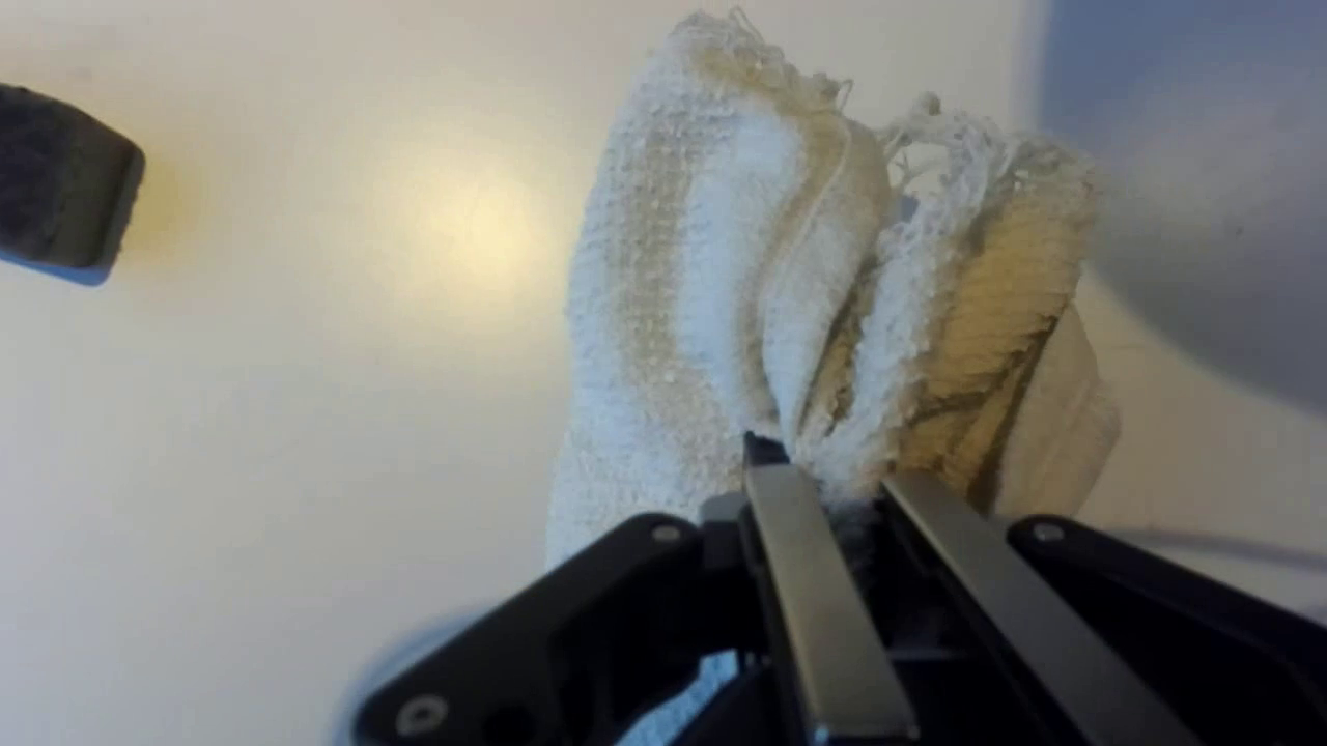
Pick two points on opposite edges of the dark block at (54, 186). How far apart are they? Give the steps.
True size ≈ 5.5 cm
Endpoints: (29, 268), (78, 109)
Size in pixels = √((78 - 29)² + (268 - 109)²) = 166 px
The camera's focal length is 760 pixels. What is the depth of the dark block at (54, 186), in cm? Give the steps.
Depth = focal length · true size / size in pixels = 760 · 5.5 / 166 = 25.2 cm
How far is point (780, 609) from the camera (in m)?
0.094
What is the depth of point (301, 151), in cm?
26.8
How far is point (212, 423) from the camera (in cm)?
26.6
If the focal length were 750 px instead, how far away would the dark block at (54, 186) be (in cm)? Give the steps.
Depth = focal length · true size / size in pixels = 750 · 5.5 / 166 = 24.8 cm
